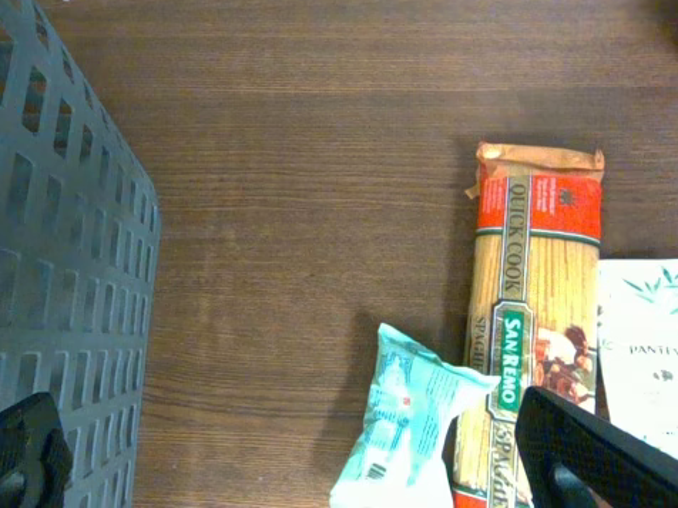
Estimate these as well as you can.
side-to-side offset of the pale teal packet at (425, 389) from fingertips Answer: The arm's lateral step to align the jaws with the pale teal packet at (425, 389) is 0.089 metres to the right.
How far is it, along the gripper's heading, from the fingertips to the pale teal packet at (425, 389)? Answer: Along the tool axis, the pale teal packet at (425, 389) sits beyond the tool tip by 0.166 metres.
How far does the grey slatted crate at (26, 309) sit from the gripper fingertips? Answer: The gap from the gripper tips to the grey slatted crate at (26, 309) is around 0.136 metres.
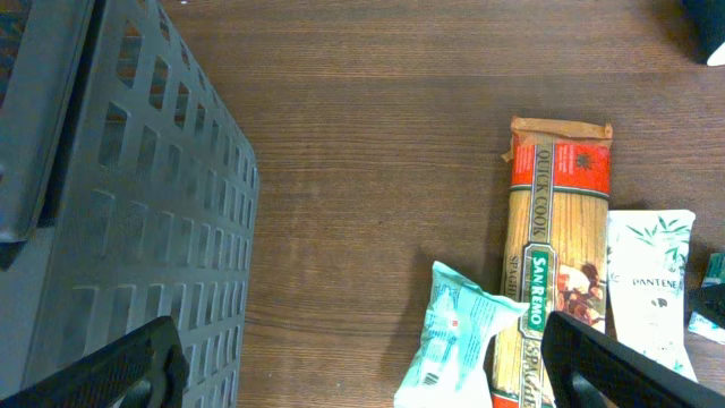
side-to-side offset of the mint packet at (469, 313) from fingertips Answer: The arm's lateral step to align the jaws with the mint packet at (469, 313) is 0.088 metres to the right.
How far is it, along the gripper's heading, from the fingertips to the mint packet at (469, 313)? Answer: Along the tool axis, the mint packet at (469, 313) sits beyond the tool tip by 0.165 metres.
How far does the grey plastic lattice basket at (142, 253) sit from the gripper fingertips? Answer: The gap from the gripper tips to the grey plastic lattice basket at (142, 253) is around 0.122 metres.
